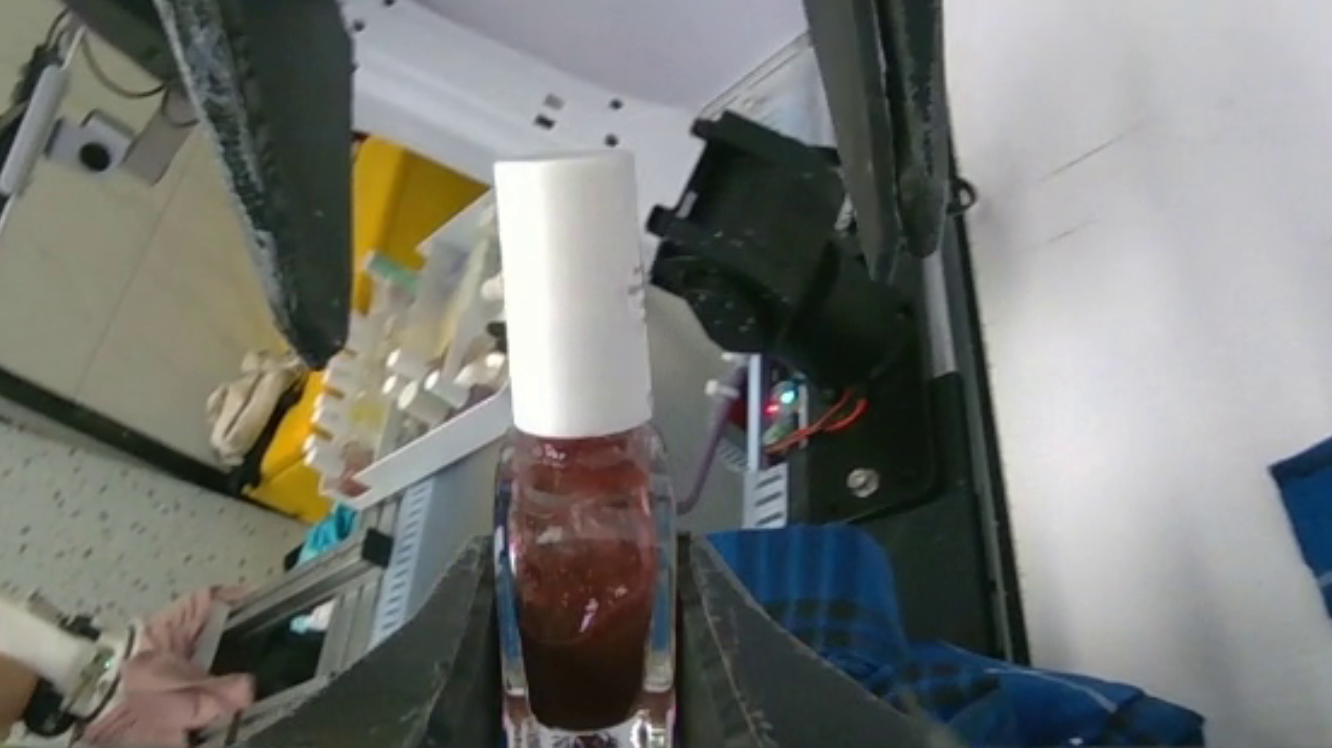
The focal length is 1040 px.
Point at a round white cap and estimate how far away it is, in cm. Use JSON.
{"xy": [573, 276], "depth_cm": 11.0}
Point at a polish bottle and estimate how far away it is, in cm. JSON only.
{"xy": [580, 512], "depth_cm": 11.2}
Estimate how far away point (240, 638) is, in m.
0.964
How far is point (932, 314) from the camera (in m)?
0.512
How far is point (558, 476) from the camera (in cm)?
11.4
